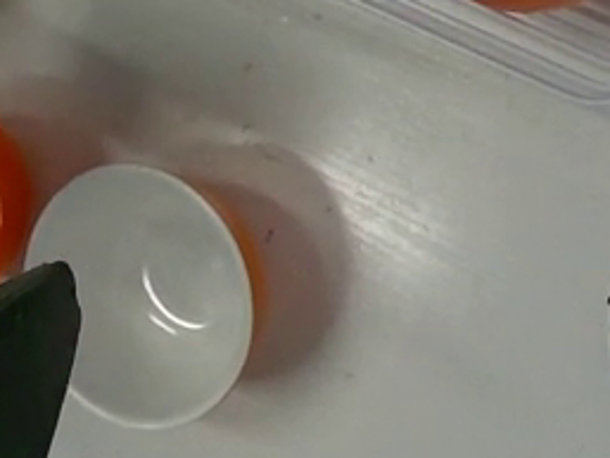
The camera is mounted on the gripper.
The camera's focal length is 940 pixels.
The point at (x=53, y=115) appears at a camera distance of 19.1 inches.
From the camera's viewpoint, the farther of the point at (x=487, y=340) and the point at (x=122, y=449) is the point at (x=122, y=449).
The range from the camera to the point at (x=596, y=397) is 15.3 inches.
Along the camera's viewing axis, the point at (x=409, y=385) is 16.7 inches out.
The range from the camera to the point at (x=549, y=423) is 15.7 inches.
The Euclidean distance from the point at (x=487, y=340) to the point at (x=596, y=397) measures 2.0 inches.
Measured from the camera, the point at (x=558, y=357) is 15.4 inches away.
